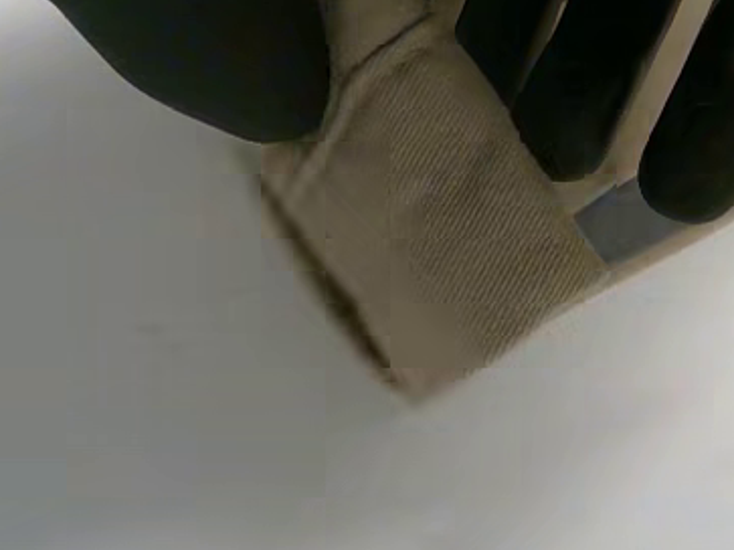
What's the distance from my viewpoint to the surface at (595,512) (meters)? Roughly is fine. 0.17 meters
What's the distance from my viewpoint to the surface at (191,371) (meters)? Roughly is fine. 0.16 meters
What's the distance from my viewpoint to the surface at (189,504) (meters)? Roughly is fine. 0.16 meters
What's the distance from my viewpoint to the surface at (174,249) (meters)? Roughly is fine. 0.16 meters
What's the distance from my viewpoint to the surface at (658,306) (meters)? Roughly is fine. 0.17 meters
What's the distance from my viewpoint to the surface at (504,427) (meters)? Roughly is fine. 0.17 meters
